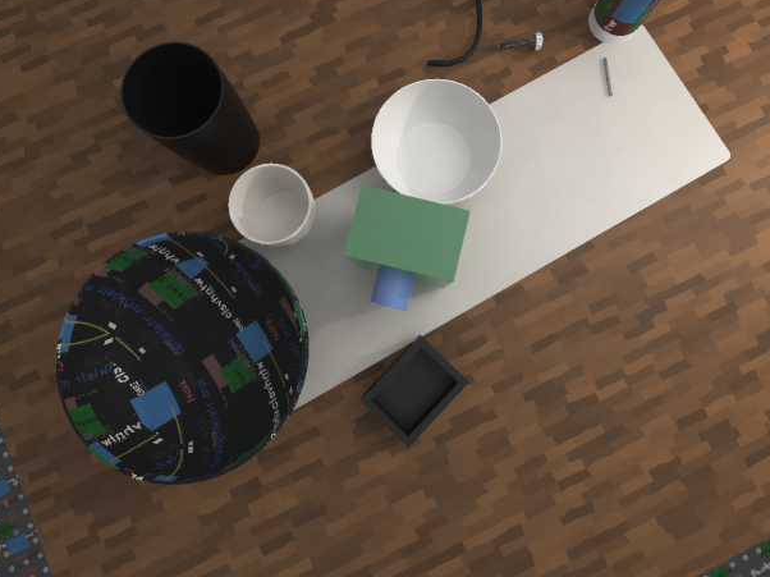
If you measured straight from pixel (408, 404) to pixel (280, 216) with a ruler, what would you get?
10.1 inches
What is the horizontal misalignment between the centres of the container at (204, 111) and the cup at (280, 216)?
4.8 inches
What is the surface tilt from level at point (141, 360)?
34°
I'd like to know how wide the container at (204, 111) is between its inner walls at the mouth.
3.6 inches
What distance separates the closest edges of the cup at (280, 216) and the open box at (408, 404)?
6.5 inches
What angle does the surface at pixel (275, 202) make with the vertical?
89°
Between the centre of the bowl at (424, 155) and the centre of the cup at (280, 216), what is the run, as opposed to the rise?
7.4 inches
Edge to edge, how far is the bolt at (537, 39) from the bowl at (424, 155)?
3.6 inches
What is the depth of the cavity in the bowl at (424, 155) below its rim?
1.9 inches
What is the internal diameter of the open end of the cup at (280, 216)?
3.1 inches
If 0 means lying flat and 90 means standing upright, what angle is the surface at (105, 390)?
58°
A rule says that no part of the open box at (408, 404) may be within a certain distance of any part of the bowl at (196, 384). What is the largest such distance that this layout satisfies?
2.5 inches
